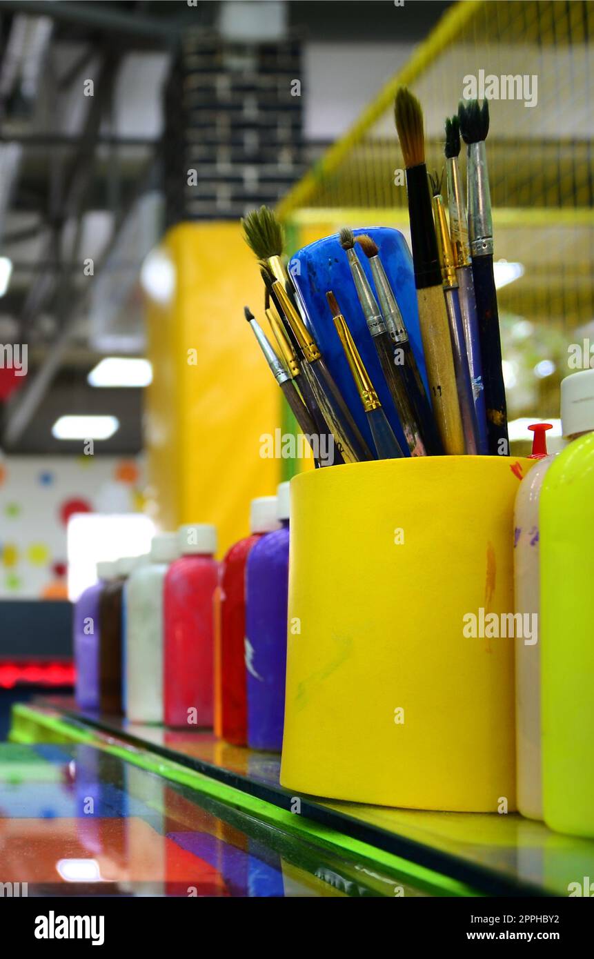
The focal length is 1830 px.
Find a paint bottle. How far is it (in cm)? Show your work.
Location: (530, 636)
Edges: (525, 814), (530, 426)
Apparent size = sqrt((530 - 525)^2 + (814 - 426)^2) = 388 px
Real size ≈ 15.1 cm
Distance from the camera = focal length * real size / apparent size = 1830 * 15.1 / 388 = 71.2 cm
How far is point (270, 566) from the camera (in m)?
0.960
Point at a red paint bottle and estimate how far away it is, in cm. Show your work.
Location: (236, 628)
Edges: (223, 737), (253, 499)
Apparent size = sqrt((253 - 223)^2 + (737 - 499)^2) = 240 px
Real size ≈ 13.3 cm
Distance from the camera = focal length * real size / apparent size = 1830 * 13.3 / 240 = 101.4 cm
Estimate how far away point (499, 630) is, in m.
0.726
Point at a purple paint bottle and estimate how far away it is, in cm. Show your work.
Location: (267, 630)
Edges: (261, 747), (282, 482)
Apparent size = sqrt((282 - 261)^2 + (747 - 482)^2) = 266 px
Real size ≈ 13.9 cm
Distance from the camera = focal length * real size / apparent size = 1830 * 13.9 / 266 = 95.6 cm
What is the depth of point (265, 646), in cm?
95.4
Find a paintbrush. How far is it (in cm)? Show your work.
Location: (429, 274)
Edges: (403, 87), (452, 452)
Apparent size = sqrt((452 - 403)^2 + (452 - 87)^2) = 368 px
Real size ≈ 15.3 cm
Distance from the camera = focal length * real size / apparent size = 1830 * 15.3 / 368 = 76.1 cm
